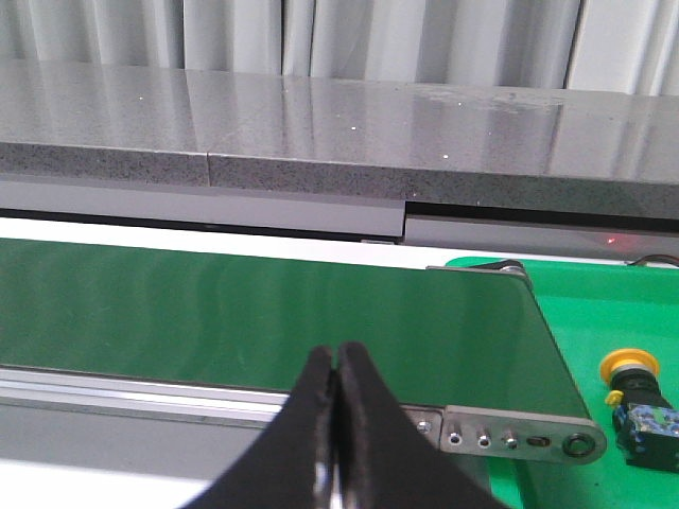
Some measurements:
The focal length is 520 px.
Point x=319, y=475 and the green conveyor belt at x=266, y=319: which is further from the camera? the green conveyor belt at x=266, y=319
